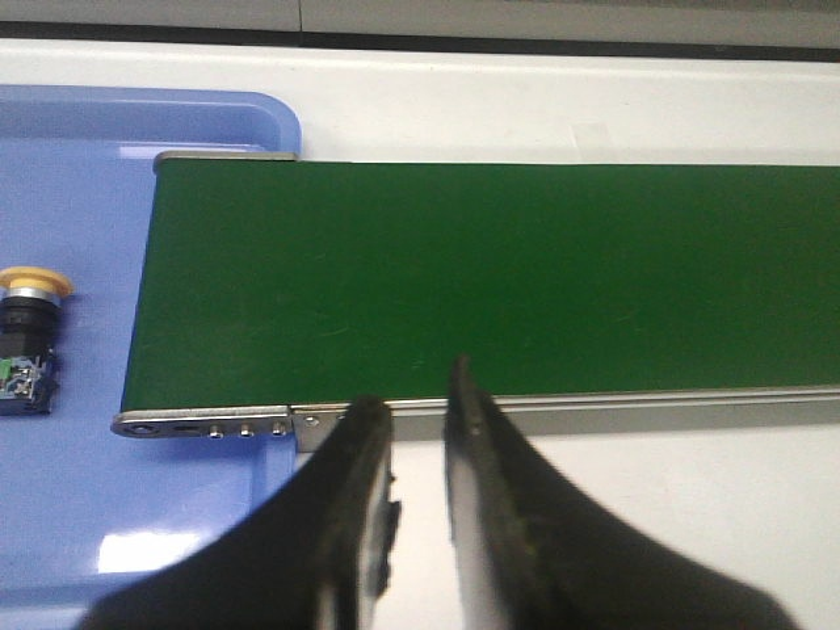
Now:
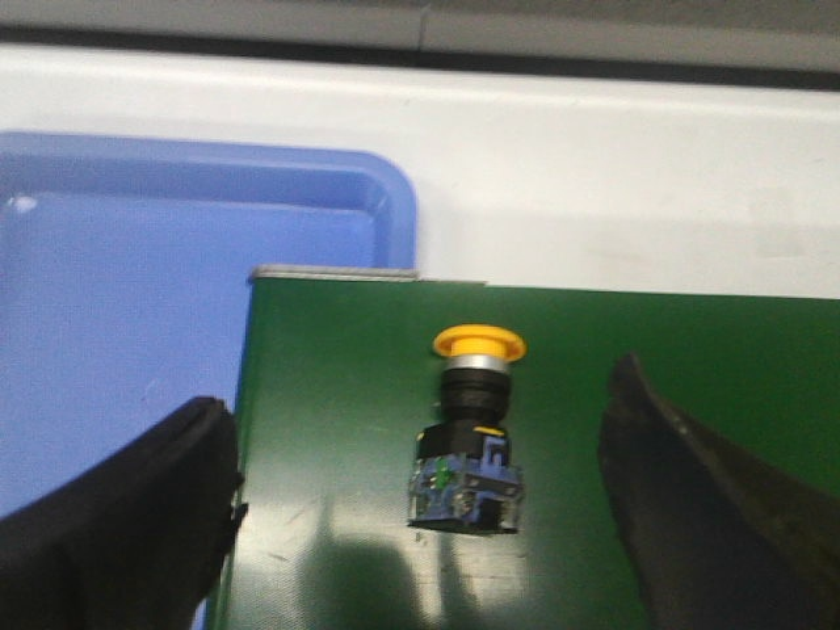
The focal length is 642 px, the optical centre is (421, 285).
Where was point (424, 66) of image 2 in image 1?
[307, 44]
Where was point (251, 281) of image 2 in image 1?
[157, 167]
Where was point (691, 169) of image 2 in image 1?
[527, 112]
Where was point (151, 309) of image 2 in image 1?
[68, 223]
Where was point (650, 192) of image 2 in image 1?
[495, 128]
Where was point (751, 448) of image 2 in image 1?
[563, 264]
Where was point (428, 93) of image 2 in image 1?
[310, 63]
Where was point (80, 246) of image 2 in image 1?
[4, 179]
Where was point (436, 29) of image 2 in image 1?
[311, 7]
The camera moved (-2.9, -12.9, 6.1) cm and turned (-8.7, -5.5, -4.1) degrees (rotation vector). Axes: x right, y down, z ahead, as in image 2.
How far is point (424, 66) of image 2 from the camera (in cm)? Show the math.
Match in image 1: (307, 44)
Lens distortion: small
Without the rotation = (307, 44) rotated by (8.7, 5.5, 4.1) degrees = (386, -77)
Shift in y = -77 − 66 = -143 px
Pixels from centre = -77 − 285 = -362 px
Depth = (focal length × move down − pixels from centre × move ahead) / shift = (642 × (-12.9) − (-362) × 6.1) / (-143) = (-8281.8 − (-2208.2)) / (-143) = -6073.6 / (-143) = 42.5 cm
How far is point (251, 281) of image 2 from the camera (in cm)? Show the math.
Match in image 1: (157, 167)
Lens distortion: small
Without the rotation = (157, 167) rotated by (8.7, 5.5, 4.1) degrees = (230, 52)
Shift in y = 52 − 281 = -229 px
Pixels from centre = 52 − 285 = -233 px
Depth = (focal length × move down − pixels from centre × move ahead) / shift = (642 × (-12.9) − (-233) × 6.1) / (-229) = (-8281.8 − (-1421.3)) / (-229) = -6860.5 / (-229) = 30.0 cm
